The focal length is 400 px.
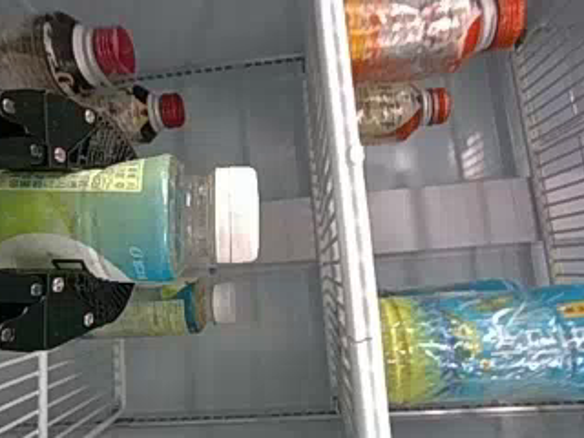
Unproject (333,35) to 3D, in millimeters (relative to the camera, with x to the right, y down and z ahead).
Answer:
(21, -97, 209)

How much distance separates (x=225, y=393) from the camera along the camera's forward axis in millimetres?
515

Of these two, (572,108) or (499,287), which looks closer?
(499,287)

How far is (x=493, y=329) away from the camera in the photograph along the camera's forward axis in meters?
0.235

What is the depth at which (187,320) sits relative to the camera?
36.8 centimetres

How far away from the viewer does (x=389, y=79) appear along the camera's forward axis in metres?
0.287

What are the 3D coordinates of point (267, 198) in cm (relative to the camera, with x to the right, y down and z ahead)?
(-3.5, -2.9, 55.4)

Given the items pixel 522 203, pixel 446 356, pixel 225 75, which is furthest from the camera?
pixel 225 75

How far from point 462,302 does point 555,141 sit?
355 millimetres

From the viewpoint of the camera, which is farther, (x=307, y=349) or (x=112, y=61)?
(x=307, y=349)

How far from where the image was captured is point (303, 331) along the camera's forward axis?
0.524 meters

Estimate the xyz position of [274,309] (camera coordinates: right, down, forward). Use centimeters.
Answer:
(-2.4, 12.1, 53.0)

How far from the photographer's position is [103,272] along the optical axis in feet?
0.491

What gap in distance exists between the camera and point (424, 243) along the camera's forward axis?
52.3cm

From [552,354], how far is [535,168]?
361 mm

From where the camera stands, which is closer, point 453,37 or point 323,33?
point 323,33

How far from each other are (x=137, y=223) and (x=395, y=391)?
17.7 cm

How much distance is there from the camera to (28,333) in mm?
117

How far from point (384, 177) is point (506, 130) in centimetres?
17.8

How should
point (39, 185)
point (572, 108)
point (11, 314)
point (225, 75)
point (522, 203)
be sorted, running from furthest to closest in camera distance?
point (225, 75) > point (522, 203) > point (572, 108) > point (39, 185) > point (11, 314)

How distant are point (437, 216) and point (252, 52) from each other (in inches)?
12.71

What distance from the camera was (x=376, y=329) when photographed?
19.0cm

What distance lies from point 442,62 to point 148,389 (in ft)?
1.663
